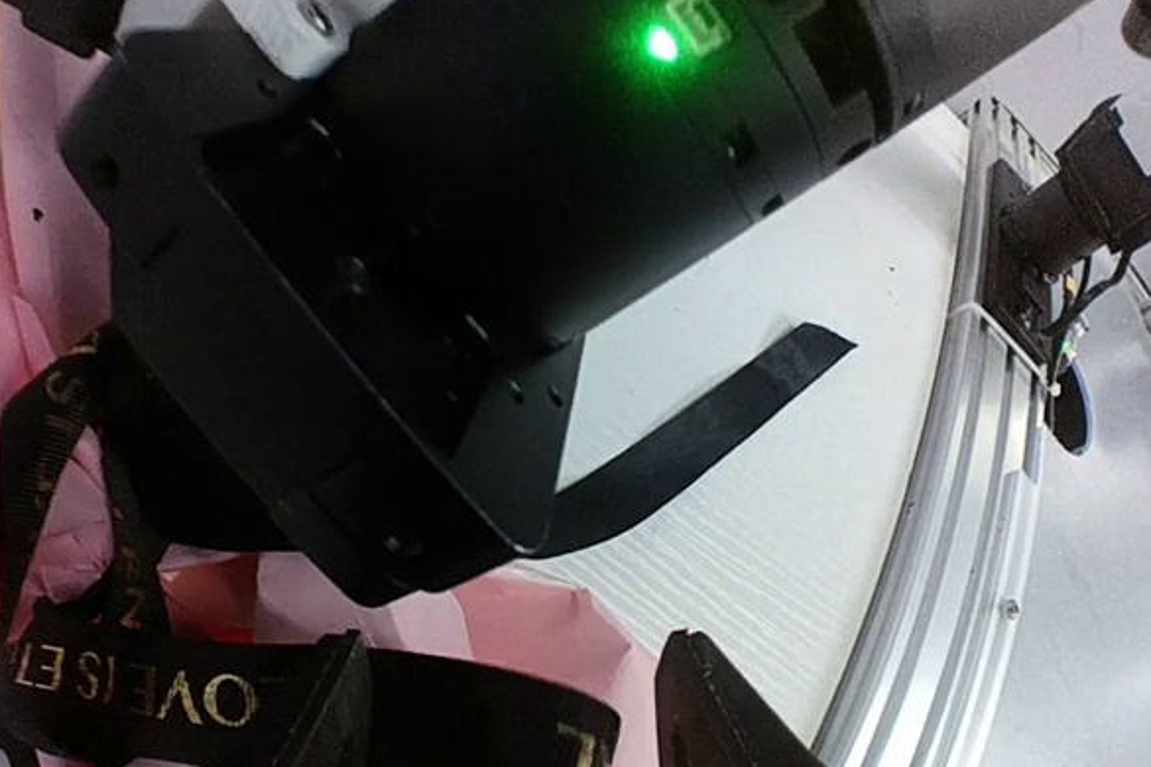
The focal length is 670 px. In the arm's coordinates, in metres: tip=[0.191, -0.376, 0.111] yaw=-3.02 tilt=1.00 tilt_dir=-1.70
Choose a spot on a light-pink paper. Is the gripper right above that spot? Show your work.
Light-pink paper: at (8, 264)
Where the gripper would land: (395, 659)
Gap right in the image ≈ -0.114 m
Gap up in the image ≈ 0.072 m
Image right, in the arm's axes = (cos(yaw), sin(yaw)) = (cos(-3.02), sin(-3.02)) = (-0.993, -0.121)
Image up, in the arm's axes = (-sin(yaw), cos(yaw)) = (0.121, -0.993)
Move = gap right × image right + gap up × image up = -0.114 × (-0.993, -0.121) + 0.072 × (0.121, -0.993) = (0.122, -0.058) m
Target = tip + move = (0.191, -0.376) + (0.122, -0.058) = (0.313, -0.434) m
Distance to move = √(0.122² + (-0.058)²) = 0.135 m
Lined up (within 0.02 m)? 0.135 ≥ 0.02, so no
